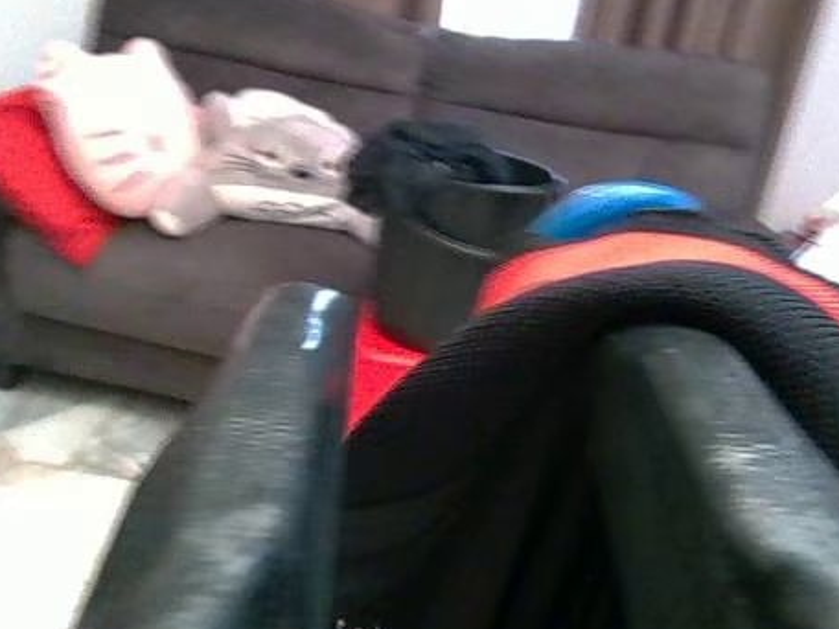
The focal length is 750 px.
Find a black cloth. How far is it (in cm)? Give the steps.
Location: (403, 159)
Endpoints: (351, 182), (483, 142)
Size in pixels = √((483 - 351)² + (182 - 142)²) = 138 px
Actual size ≈ 20.1 cm
Distance from the camera = focal length × actual size / size in pixels = 750 × 20.1 / 138 = 109.2 cm
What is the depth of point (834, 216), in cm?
21.4
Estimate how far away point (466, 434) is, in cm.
10.2
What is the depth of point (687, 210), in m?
0.148
